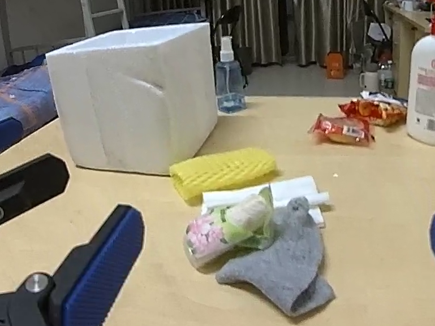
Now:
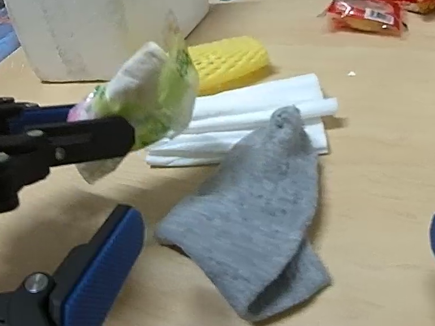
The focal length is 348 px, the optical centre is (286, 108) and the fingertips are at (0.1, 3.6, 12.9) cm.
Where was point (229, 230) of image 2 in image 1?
[272, 268]
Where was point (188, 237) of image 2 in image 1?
[248, 272]
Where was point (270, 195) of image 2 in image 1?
[294, 248]
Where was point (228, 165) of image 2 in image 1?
[264, 233]
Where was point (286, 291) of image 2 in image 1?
[310, 299]
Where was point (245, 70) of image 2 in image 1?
[260, 173]
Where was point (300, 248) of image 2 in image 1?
[316, 277]
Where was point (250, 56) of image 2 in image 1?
[264, 163]
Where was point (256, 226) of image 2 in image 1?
[288, 266]
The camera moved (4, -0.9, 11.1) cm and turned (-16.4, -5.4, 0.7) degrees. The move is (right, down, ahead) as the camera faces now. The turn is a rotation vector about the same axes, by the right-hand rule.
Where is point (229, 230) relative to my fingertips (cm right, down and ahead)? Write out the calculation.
In image 1: (272, 268)
Lens distortion: noticeable, but triangulation still works here
With the camera's turn undone = (272, 268) rotated by (16.4, 5.4, -0.7) degrees = (306, 159)
Shift in x = 306 - 229 = 77 px
Pixels from centre = 306 - 286 = 20 px
Depth = (focal length * move right - pixels from centre * move ahead) / shift = (348 * 4 - 20 * 11.1) / 77 = (1392 - 222) / 77 = 1170 / 77 = 15.2 cm
Right of the camera ~ -2.6 cm
Down from the camera ~ 5.6 cm
Offset = (right, down, depth) - fingertips = (-2.6, 5.6, 15.2) - (0.1, 3.6, 12.9) = (-2.7, 2.0, 2.3) cm
Would the fingertips close on that exact spot? no
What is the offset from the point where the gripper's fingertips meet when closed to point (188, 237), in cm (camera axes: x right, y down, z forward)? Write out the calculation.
In image 1: (248, 272)
Lens distortion: noticeable, but triangulation still works here
With the camera's turn undone = (248, 272) rotated by (16.4, 5.4, -0.7) degrees = (284, 162)
Shift in x = 284 - 188 = 96 px
Pixels from centre = 284 - 286 = -2 px
Depth = (focal length * move right - pixels from centre * move ahead) / shift = (348 * 4 - (-2) * 11.1) / 96 = (1392 - (-22.2)) / 96 = 1414.2 / 96 = 14.7 cm
Right of the camera ~ -4.5 cm
Down from the camera ~ 5.9 cm
Offset = (right, down, depth) - fingertips = (-4.5, 5.9, 14.7) - (0.1, 3.6, 12.9) = (-4.6, 2.3, 1.8) cm
Would the fingertips close on that exact spot? no
